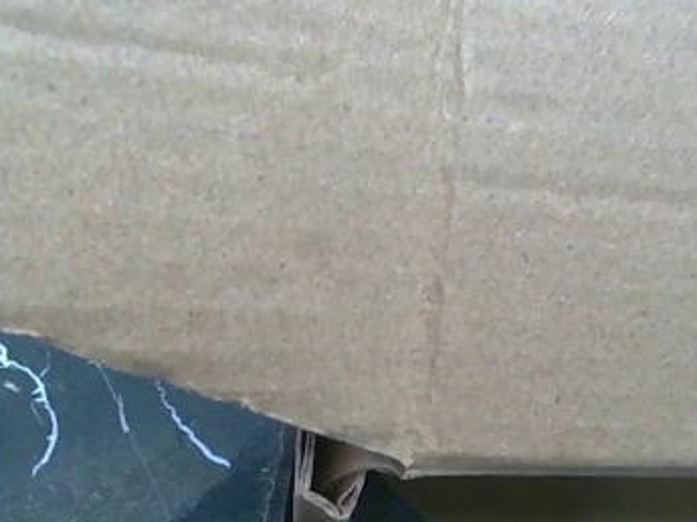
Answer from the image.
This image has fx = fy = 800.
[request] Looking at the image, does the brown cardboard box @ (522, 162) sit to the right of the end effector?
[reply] yes
